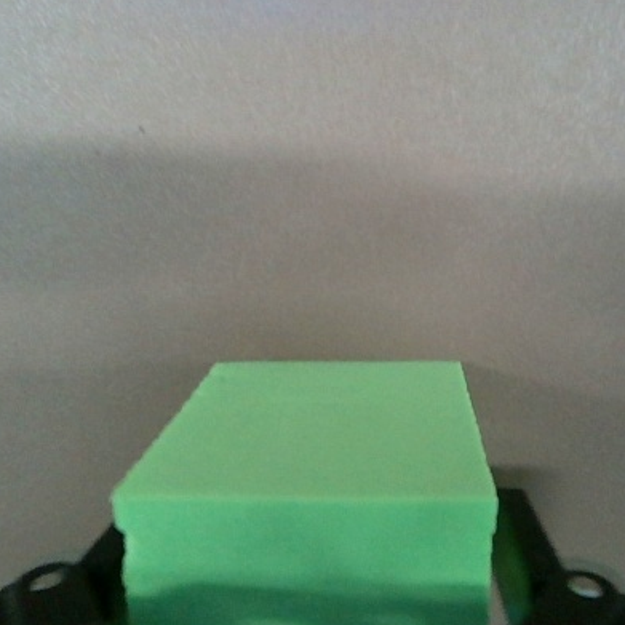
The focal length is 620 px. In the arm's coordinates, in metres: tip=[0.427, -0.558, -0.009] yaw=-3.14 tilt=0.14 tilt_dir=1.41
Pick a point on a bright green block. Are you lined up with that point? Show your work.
Bright green block: at (314, 437)
Where the gripper would land: (335, 525)
Offset right in the picture ≈ 0.001 m
Offset up in the picture ≈ 0.046 m
Picture right, in the arm's axes = (cos(yaw), sin(yaw)) = (cos(-3.14), sin(-3.14)) = (-1.000, -0.002)
Picture up, in the arm's axes = (-sin(yaw), cos(yaw)) = (0.002, -1.000)
Move = offset right × picture right + offset up × picture up = 0.001 × (-1.000, -0.002) + 0.046 × (0.002, -1.000) = (-0.001, -0.046) m
Goal = tip + move = (0.427, -0.558) + (-0.001, -0.046) = (0.426, -0.604) m
Distance to move = √((-0.001)² + (-0.046)²) = 0.046 m
Lined up (within 0.02 m)? 0.046 ≥ 0.02, so no
